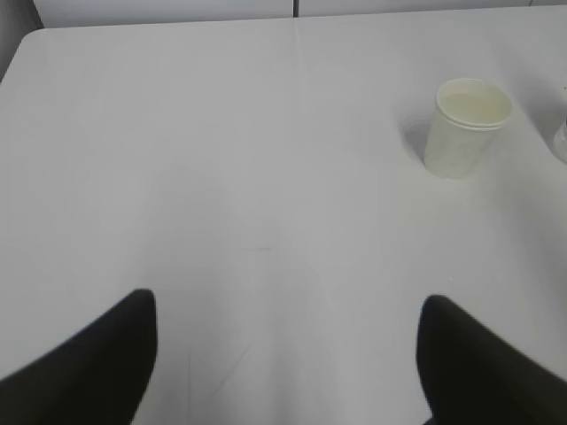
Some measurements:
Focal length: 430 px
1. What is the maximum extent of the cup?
roughly 96 mm
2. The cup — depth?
roughly 406 mm
